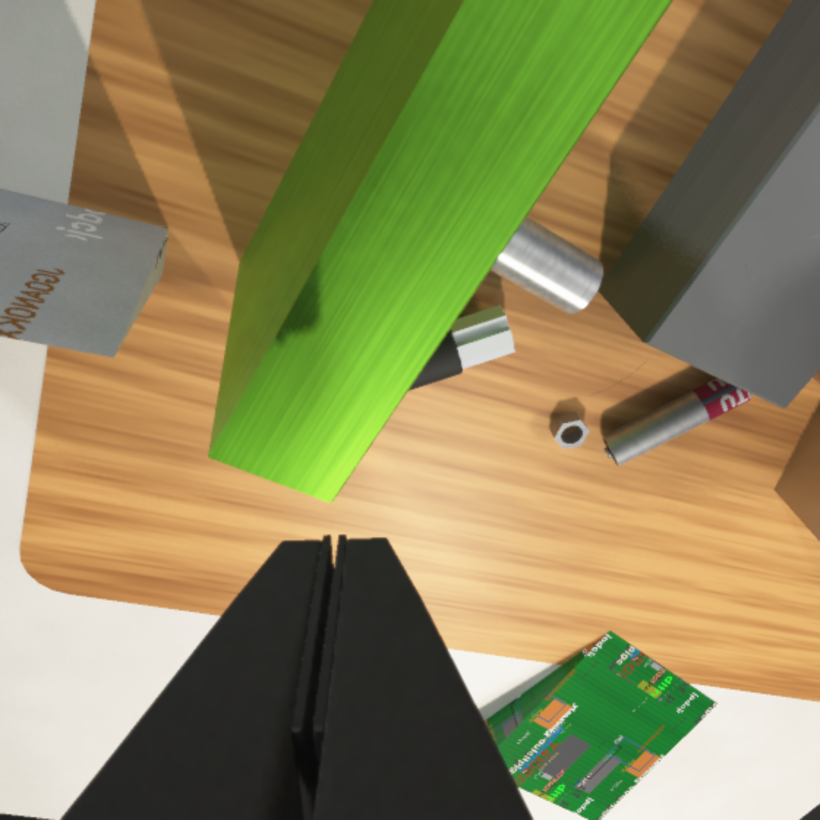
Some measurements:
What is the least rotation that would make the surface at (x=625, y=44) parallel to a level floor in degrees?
about 0°
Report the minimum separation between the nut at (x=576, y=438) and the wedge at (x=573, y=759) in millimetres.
about 98 mm
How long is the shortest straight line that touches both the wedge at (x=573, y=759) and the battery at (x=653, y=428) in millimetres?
about 88 mm
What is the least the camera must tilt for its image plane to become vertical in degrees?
about 56°
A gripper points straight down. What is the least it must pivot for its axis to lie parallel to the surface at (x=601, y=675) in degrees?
about 78°
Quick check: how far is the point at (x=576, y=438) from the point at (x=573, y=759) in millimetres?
about 163 mm
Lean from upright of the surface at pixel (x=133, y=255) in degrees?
about 0°
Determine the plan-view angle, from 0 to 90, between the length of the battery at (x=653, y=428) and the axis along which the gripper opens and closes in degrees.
about 28°
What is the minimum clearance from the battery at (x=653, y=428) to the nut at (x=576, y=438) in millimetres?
about 6 mm
